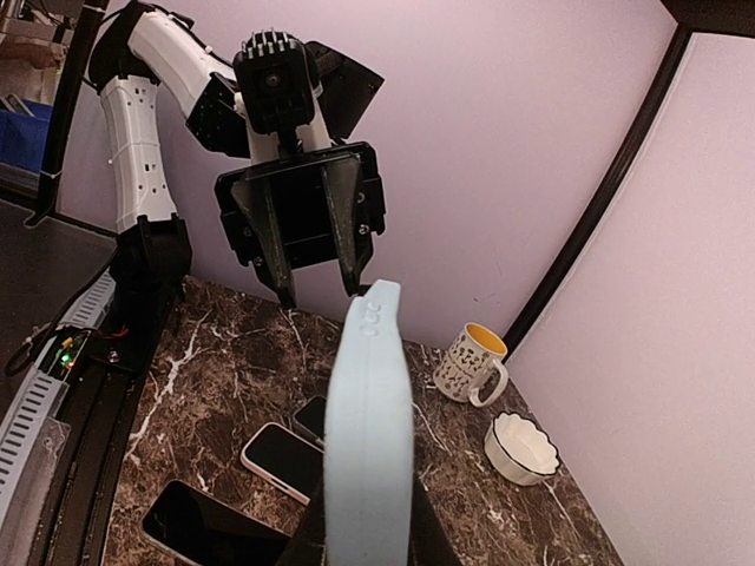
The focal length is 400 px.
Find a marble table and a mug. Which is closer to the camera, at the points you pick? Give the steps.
Marble table: at (212, 377), depth ≈ 47.1 cm
Mug: at (472, 363), depth ≈ 63.9 cm
Comparison: 47.1 < 63.9
Closer: marble table
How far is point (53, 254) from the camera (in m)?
0.486
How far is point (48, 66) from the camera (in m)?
0.509
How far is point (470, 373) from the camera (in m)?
0.644
